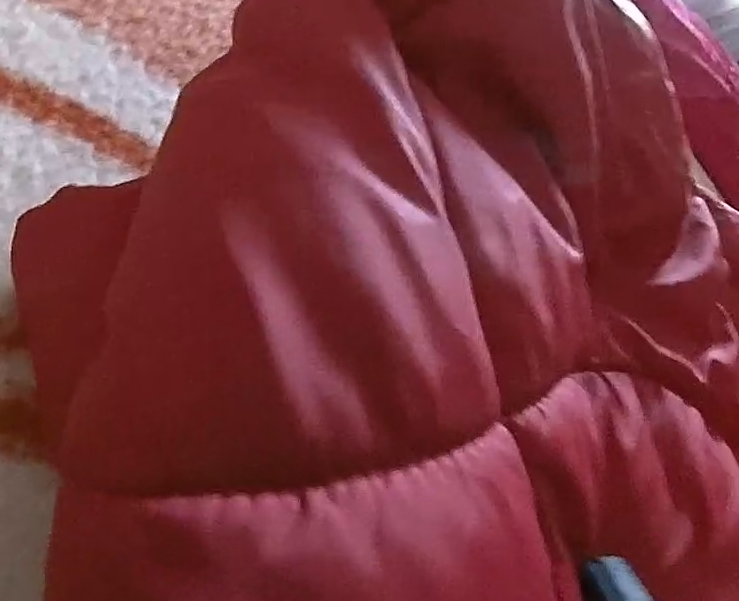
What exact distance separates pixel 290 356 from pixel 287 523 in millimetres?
18

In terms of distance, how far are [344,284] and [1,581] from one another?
3.77 inches

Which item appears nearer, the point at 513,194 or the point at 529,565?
the point at 529,565

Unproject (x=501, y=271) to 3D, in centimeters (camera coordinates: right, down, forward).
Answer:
(1.9, -0.5, 9.0)

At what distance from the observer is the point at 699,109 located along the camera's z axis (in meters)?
0.802

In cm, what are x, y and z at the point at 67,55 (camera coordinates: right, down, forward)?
(-8.9, -7.6, 15.9)

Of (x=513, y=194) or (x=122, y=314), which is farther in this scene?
(x=513, y=194)

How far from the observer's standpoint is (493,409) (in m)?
0.081

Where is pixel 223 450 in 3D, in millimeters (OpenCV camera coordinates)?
(-15, 15, 62)

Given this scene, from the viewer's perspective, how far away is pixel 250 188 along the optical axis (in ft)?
0.245

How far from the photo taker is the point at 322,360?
67 millimetres

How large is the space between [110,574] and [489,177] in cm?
7.9

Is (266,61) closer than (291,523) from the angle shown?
No

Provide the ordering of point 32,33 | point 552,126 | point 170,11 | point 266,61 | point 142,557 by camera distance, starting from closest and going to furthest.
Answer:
point 142,557 → point 266,61 → point 552,126 → point 32,33 → point 170,11

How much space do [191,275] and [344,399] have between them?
2.2cm

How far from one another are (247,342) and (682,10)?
1.001 metres

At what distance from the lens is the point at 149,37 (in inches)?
7.23

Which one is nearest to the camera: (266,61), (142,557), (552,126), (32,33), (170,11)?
(142,557)

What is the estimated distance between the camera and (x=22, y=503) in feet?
0.360

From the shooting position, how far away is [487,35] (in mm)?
110

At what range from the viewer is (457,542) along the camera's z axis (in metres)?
0.068

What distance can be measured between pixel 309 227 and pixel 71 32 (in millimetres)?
145

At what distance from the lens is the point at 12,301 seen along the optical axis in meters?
0.125
